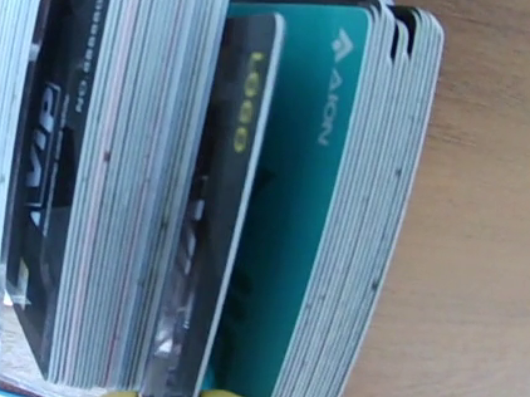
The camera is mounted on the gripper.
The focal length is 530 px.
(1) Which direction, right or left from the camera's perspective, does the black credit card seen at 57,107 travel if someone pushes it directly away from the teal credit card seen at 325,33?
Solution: left
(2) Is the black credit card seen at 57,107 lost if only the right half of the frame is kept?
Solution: yes
